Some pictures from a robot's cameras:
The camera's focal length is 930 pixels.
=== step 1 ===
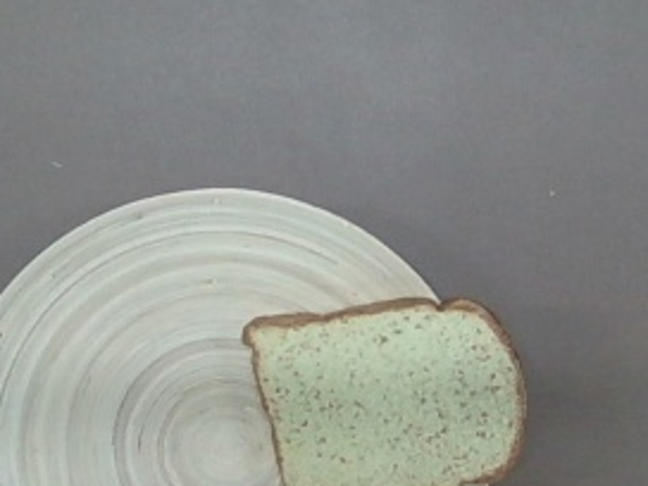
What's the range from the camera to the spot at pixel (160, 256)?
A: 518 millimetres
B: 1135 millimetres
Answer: A
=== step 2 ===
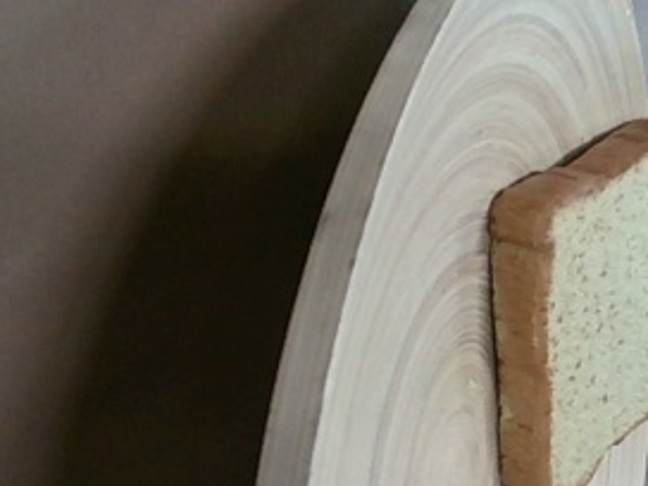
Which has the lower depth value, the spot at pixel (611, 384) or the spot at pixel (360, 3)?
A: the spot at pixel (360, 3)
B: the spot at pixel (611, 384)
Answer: A
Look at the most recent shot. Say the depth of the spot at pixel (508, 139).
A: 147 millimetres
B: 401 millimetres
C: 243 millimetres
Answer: C
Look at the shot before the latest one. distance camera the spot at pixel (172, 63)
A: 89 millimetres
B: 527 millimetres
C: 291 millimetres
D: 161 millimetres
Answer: B
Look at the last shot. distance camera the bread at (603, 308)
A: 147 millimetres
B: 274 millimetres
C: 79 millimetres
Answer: B
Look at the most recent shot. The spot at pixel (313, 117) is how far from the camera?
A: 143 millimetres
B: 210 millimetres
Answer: B
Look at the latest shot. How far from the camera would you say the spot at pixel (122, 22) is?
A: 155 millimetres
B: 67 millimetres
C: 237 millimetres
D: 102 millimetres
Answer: A
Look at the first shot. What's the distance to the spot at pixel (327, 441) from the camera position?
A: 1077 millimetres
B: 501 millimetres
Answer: B
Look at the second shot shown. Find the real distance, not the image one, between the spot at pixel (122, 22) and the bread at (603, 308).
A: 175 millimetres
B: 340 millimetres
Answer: A
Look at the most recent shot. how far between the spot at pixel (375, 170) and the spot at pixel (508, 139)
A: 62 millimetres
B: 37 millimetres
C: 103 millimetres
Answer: C
